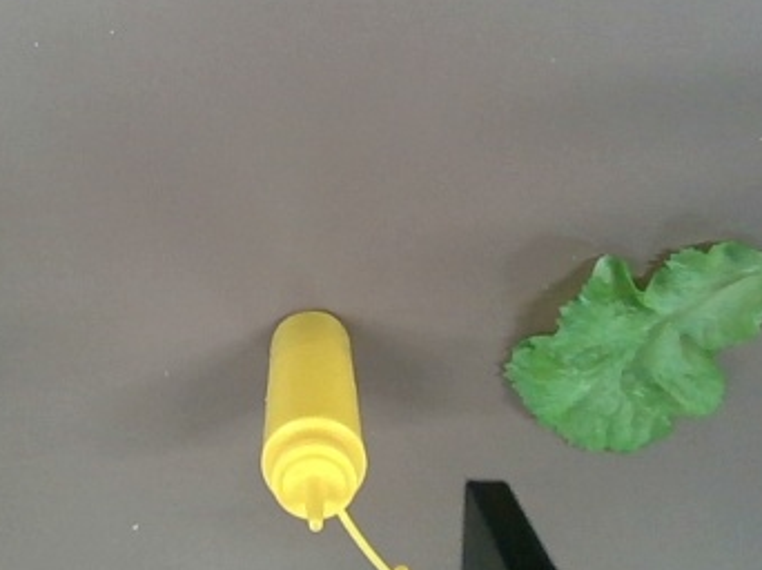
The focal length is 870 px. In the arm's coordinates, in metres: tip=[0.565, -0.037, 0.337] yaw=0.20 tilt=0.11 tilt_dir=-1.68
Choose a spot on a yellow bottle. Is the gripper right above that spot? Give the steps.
Yellow bottle: pixel (310, 459)
Going straight down, the gripper lands at: (269, 160)
Gap right in the picture ≈ 0.021 m
Gap up in the picture ≈ -0.105 m
Picture right, in the arm's axes = (cos(yaw), sin(yaw)) = (cos(0.20), sin(0.20)) = (0.980, 0.199)
Picture up, in the arm's axes = (-sin(yaw), cos(yaw)) = (-0.199, 0.980)
Move = gap right · picture right + gap up · picture up = 0.021 · (0.980, 0.199) + (-0.105) · (-0.199, 0.980) = (0.041, -0.099) m
Target = tip + move = (0.565, -0.037) + (0.041, -0.099) = (0.606, -0.136) m
Distance to move = √(0.041² + (-0.099)²) = 0.107 m
Lined up (within 0.02 m)? 0.107 ≥ 0.02, so no
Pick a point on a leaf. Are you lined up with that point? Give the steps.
Leaf: pixel (629, 366)
Going straight down, the gripper lands at: (269, 160)
Gap right in the picture ≈ 0.210 m
Gap up in the picture ≈ -0.125 m
Picture right, in the arm's axes = (cos(yaw), sin(yaw)) = (cos(0.20), sin(0.20)) = (0.980, 0.199)
Picture up, in the arm's axes = (-sin(yaw), cos(yaw)) = (-0.199, 0.980)
Move = gap right · picture right + gap up · picture up = 0.210 · (0.980, 0.199) + (-0.125) · (-0.199, 0.980) = (0.231, -0.081) m
Target = tip + move = (0.565, -0.037) + (0.231, -0.081) = (0.796, -0.118) m
Distance to move = √(0.231² + (-0.081)²) = 0.245 m
Lined up (within 0.02 m)? 0.245 ≥ 0.02, so no
